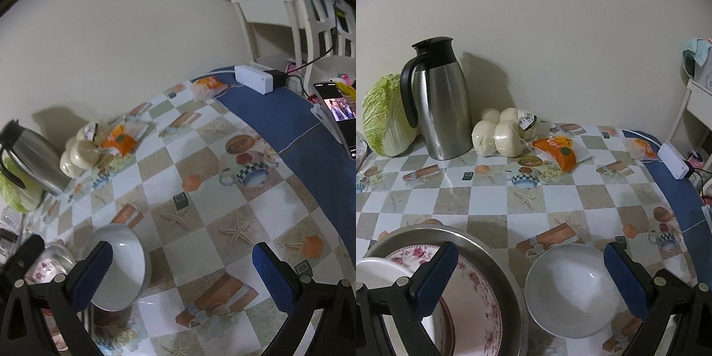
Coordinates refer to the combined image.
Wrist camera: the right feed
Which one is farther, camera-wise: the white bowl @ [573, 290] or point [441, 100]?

point [441, 100]

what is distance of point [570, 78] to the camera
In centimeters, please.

42.4

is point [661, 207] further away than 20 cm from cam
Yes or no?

yes

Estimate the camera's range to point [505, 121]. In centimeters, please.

36.6

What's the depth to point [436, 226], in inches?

8.0

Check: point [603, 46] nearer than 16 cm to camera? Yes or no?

no

